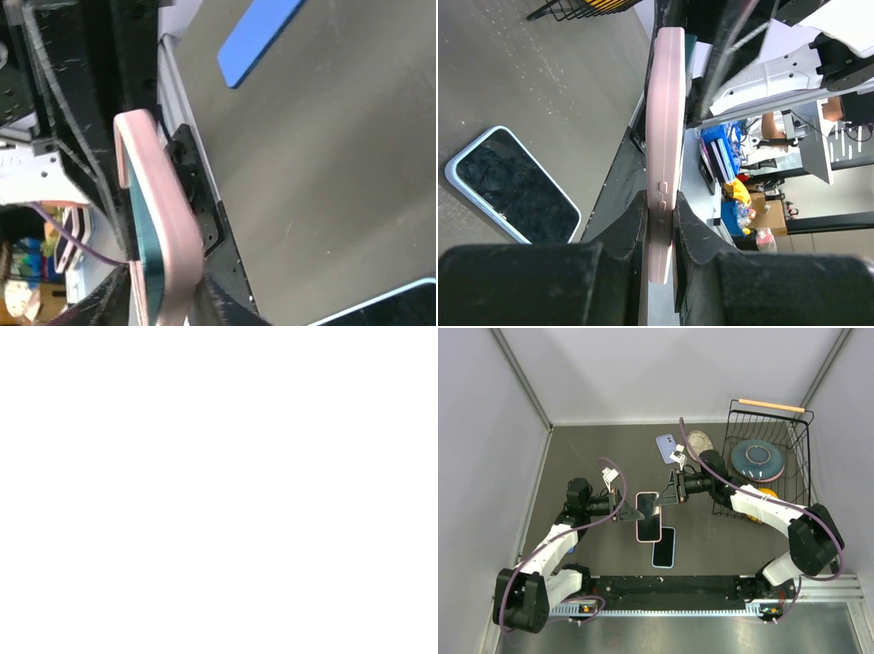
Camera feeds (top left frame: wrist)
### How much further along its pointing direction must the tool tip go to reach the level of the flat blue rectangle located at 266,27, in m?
0.360

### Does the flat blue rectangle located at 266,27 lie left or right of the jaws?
right

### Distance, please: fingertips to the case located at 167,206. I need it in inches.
1.6

